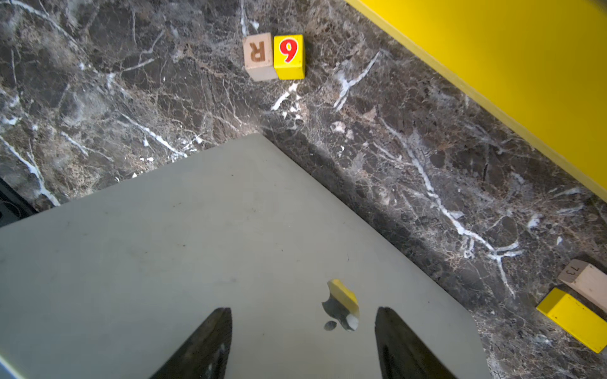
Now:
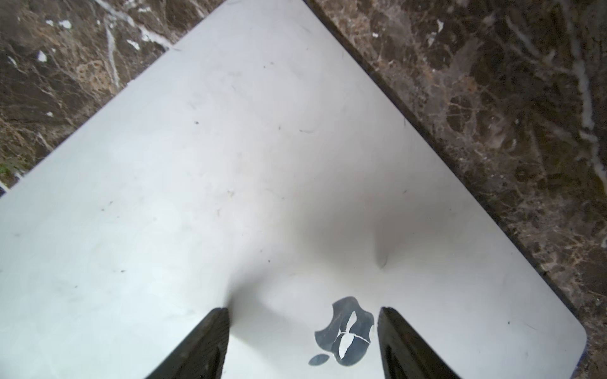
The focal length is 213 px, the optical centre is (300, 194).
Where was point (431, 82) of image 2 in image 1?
[344, 174]
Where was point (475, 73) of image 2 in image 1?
[365, 168]
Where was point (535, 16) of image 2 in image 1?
[387, 141]
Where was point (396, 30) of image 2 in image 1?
[322, 151]
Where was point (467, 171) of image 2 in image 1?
[374, 219]
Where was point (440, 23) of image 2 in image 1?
[342, 147]
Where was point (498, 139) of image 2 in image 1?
[386, 200]
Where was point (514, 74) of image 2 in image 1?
[385, 167]
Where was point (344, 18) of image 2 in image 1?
[295, 148]
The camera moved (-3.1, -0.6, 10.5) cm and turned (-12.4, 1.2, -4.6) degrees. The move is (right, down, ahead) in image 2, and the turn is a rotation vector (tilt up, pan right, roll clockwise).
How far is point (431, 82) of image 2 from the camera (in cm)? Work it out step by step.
Same point in image 1: (344, 174)
Lens distortion: small, but non-square pixels can throw off triangulation
Depth by eye: about 12.9 cm
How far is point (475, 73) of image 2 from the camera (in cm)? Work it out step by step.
Same point in image 1: (365, 168)
Lens distortion: small, but non-square pixels can throw off triangulation
Depth by eye: about 12.5 cm
